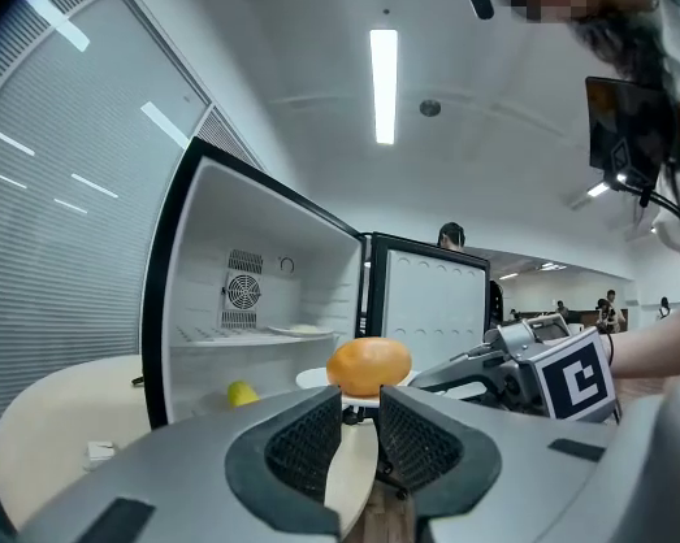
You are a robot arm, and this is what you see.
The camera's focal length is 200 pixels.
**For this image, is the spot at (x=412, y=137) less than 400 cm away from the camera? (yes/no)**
yes

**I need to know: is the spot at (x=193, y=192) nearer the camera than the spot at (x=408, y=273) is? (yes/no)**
yes

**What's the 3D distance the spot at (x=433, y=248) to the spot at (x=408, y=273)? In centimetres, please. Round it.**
~11 cm

